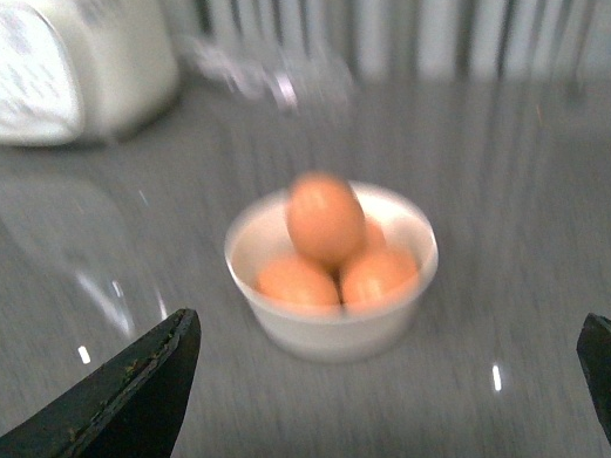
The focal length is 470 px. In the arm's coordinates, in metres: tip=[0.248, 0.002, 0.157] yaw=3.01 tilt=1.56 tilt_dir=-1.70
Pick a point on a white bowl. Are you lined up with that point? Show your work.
White bowl: at (256, 237)
Going straight down, the gripper lands: below the picture
Gap right in the picture ~ -0.068 m
Gap up in the picture ~ 0.169 m
Picture right, in the arm's axes = (cos(yaw), sin(yaw)) = (cos(3.01), sin(3.01)) = (-0.991, 0.131)
Picture up, in the arm's axes = (-sin(yaw), cos(yaw)) = (-0.131, -0.991)
Move = gap right * picture right + gap up * picture up = -0.068 * (-0.991, 0.131) + 0.169 * (-0.131, -0.991) = (0.045, -0.176) m
Goal = tip + move = (0.248, 0.002) + (0.045, -0.176) = (0.293, -0.174) m
Distance to move = sqrt(0.045**2 + (-0.176)**2) = 0.182 m
Lined up (within 0.02 m)? 0.182 >= 0.02, so no
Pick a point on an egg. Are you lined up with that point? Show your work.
Egg: at (324, 210)
Going straight down, the gripper lands: below the picture
Gap right in the picture ~ -0.022 m
Gap up in the picture ~ 0.141 m
Picture right, in the arm's axes = (cos(yaw), sin(yaw)) = (cos(3.01), sin(3.01)) = (-0.991, 0.131)
Picture up, in the arm's axes = (-sin(yaw), cos(yaw)) = (-0.131, -0.991)
Move = gap right * picture right + gap up * picture up = -0.022 * (-0.991, 0.131) + 0.141 * (-0.131, -0.991) = (0.003, -0.143) m
Goal = tip + move = (0.248, 0.002) + (0.003, -0.143) = (0.251, -0.141) m
Distance to move = sqrt(0.003**2 + (-0.143)**2) = 0.143 m
Lined up (within 0.02 m)? 0.143 >= 0.02, so no
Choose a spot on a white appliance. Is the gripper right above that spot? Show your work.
White appliance: at (74, 63)
Going straight down, the gripper lands: below the picture
Gap right in the picture ~ -0.260 m
Gap up in the picture ~ 0.365 m
Picture right, in the arm's axes = (cos(yaw), sin(yaw)) = (cos(3.01), sin(3.01)) = (-0.991, 0.131)
Picture up, in the arm's axes = (-sin(yaw), cos(yaw)) = (-0.131, -0.991)
Move = gap right * picture right + gap up * picture up = -0.260 * (-0.991, 0.131) + 0.365 * (-0.131, -0.991) = (0.210, -0.396) m
Goal = tip + move = (0.248, 0.002) + (0.210, -0.396) = (0.458, -0.394) m
Distance to move = sqrt(0.210**2 + (-0.396)**2) = 0.448 m
Lined up (within 0.02 m)? 0.448 >= 0.02, so no
